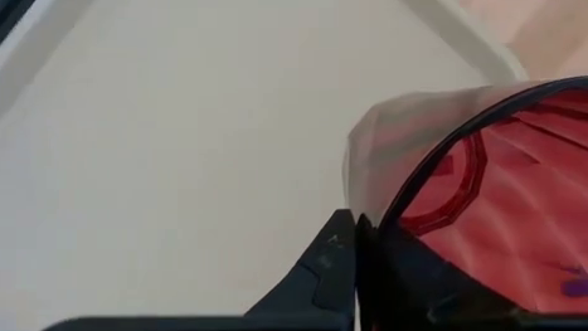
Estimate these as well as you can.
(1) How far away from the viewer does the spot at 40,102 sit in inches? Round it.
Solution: 13 inches
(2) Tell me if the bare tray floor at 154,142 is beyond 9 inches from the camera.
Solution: yes
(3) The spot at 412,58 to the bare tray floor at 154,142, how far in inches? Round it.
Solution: 9 inches
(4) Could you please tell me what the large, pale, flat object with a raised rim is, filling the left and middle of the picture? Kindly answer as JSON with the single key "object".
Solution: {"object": "tray"}
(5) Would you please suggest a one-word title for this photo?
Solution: Pickup
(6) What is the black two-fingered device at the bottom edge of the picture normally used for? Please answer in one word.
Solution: Gripping
